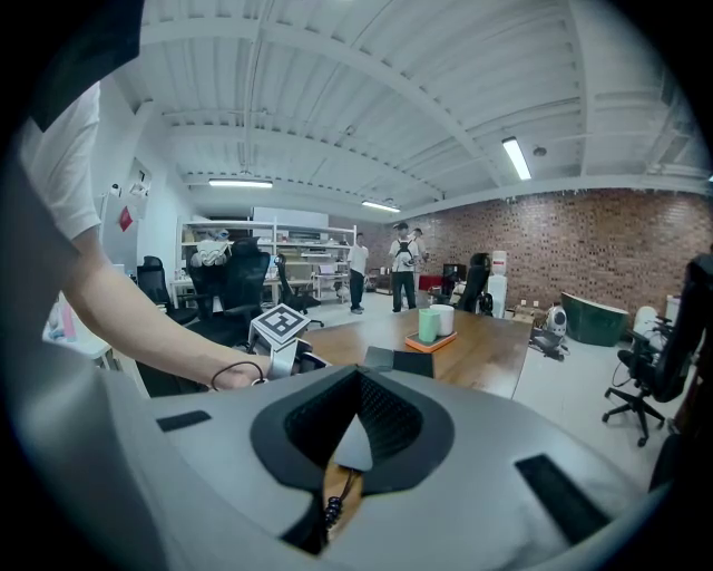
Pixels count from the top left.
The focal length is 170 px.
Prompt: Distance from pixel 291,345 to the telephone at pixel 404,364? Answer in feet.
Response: 0.6

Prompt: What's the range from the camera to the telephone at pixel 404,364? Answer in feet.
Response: 0.9

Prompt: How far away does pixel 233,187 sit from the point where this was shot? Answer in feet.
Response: 9.8

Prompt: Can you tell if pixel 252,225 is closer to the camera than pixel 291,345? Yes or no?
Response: no

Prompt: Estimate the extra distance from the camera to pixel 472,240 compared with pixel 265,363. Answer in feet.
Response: 9.4

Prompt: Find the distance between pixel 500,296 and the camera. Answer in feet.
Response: 7.5

